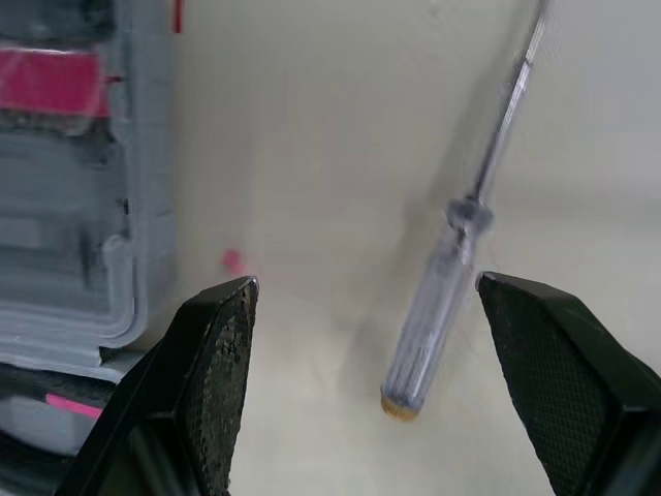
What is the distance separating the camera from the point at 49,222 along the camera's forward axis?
11.6 centimetres

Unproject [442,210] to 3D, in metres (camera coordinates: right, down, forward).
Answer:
(0.029, -0.011, 0.109)

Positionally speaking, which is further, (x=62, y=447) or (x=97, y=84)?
(x=62, y=447)

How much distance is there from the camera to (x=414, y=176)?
10.9 cm

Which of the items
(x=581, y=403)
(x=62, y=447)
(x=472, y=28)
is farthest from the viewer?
(x=62, y=447)

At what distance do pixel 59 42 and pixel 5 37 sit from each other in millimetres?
16

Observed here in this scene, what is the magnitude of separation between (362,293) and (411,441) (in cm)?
4.8

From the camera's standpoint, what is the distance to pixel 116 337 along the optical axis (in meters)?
0.117

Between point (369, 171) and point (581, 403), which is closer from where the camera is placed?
point (581, 403)

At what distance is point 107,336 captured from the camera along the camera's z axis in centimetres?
11.7

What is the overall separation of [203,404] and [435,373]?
0.074 meters

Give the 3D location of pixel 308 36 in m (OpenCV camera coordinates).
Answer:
(-0.007, -0.055, 0.104)

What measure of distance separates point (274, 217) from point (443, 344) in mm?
60

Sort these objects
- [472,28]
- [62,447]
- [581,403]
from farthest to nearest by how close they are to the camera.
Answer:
[62,447] > [472,28] > [581,403]

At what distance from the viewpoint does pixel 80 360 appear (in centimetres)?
12.1

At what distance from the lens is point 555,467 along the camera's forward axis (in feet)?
0.231

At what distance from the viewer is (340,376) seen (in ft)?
0.415

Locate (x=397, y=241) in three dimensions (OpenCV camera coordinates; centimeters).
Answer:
(1.8, -0.2, 11.3)

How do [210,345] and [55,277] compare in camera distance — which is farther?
[55,277]

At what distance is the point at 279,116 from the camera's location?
10.9 centimetres

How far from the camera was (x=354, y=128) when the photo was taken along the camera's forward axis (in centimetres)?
10.9

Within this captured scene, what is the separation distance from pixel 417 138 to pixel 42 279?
11.6 centimetres

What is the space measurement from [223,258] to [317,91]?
5.5cm
